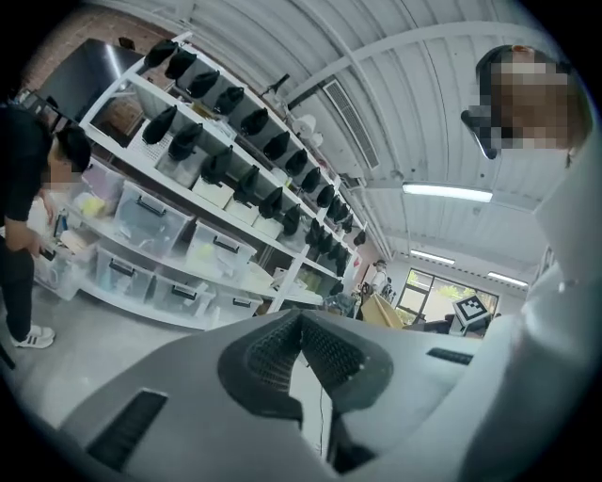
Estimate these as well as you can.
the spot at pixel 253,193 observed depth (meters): 0.90
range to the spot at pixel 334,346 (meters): 0.07
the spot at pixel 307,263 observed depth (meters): 1.46
